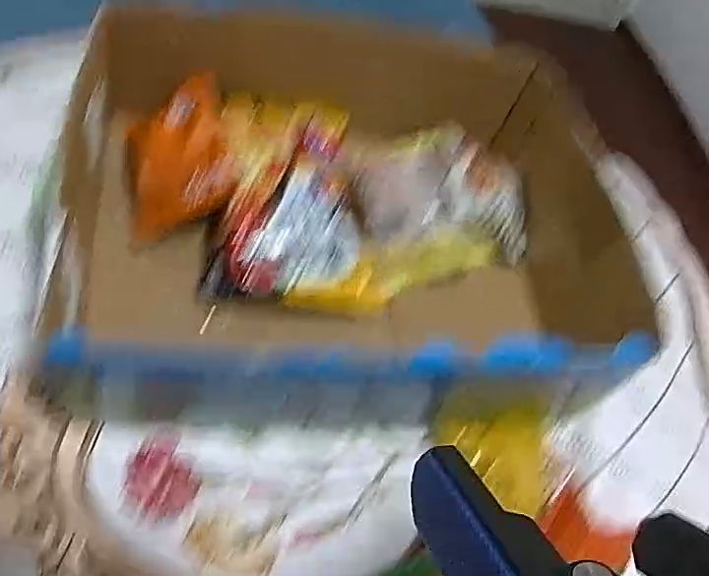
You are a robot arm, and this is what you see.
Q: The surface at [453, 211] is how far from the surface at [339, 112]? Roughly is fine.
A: ~12 cm
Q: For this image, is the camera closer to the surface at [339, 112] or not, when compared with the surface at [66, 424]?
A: no
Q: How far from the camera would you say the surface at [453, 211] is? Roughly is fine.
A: ~42 cm
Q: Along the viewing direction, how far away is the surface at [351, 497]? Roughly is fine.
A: ~34 cm
